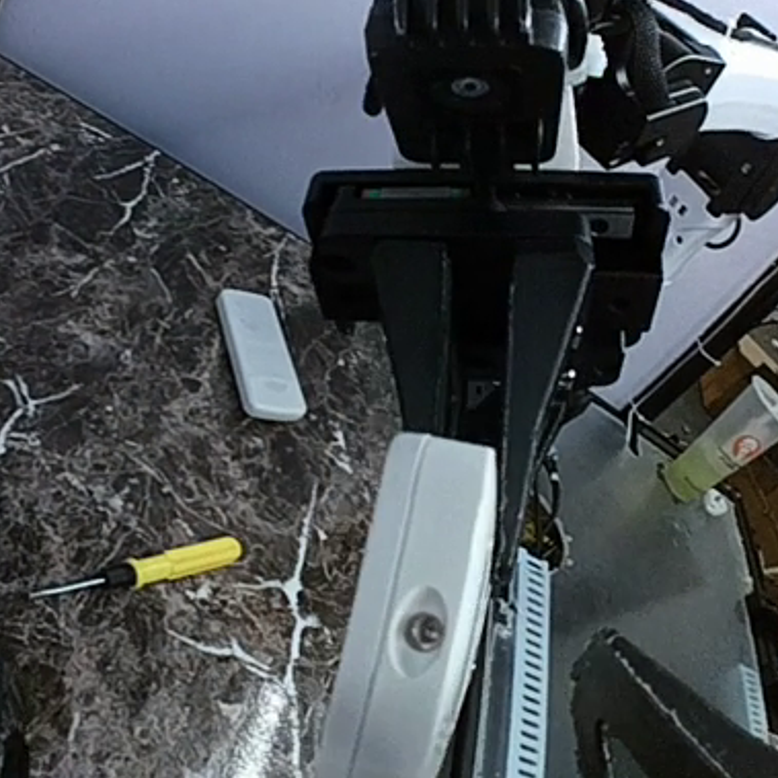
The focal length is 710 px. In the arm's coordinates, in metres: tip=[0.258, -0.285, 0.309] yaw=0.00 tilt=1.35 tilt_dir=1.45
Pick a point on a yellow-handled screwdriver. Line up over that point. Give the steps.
Yellow-handled screwdriver: pixel (196, 559)
Spot straight below the gripper: (303, 683)
Gap right in the picture: about 0.080 m (as if seen from straight overhead; perspective puts the point's pixel left of the landing spot)
Gap up in the picture: about 0.195 m
Picture right, in the arm's axes = (cos(yaw), sin(yaw)) = (cos(0.00), sin(0.00)) = (1.000, 0.000)
Picture up, in the arm's axes = (-sin(yaw), cos(yaw)) = (0.000, 1.000)
Move = gap right * picture right + gap up * picture up = 0.080 * (1.000, 0.000) + 0.195 * (0.000, 1.000) = (0.080, 0.195) m
New position = tip + move = (0.258, -0.285) + (0.080, 0.195) = (0.338, -0.090) m
Length of the move = sqrt(0.080^2 + 0.195^2) = 0.211 m
Lined up to begin with (within 0.02 m)? 0.211 >= 0.02, so no
